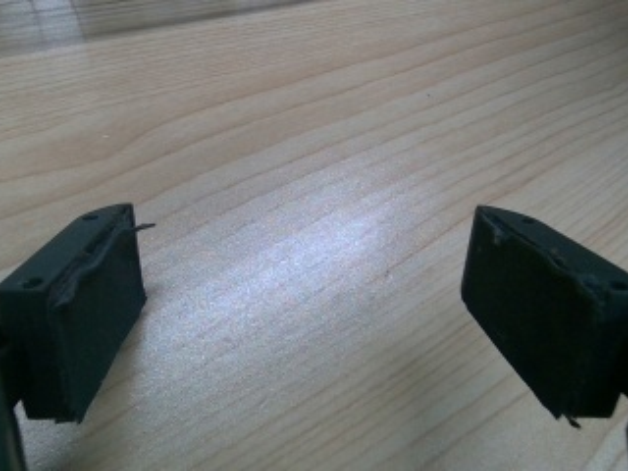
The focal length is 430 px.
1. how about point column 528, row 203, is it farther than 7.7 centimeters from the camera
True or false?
True.
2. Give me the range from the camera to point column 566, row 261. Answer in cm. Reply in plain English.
7.7 centimeters, roughly.
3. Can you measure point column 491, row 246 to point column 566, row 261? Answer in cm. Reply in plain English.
Around 1.7 centimeters, point to point.
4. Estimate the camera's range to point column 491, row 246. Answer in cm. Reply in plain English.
Somewhere near 9.2 centimeters.
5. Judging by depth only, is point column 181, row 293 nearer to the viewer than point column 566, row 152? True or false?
True.
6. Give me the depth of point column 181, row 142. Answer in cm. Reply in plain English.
Close to 13.2 centimeters.
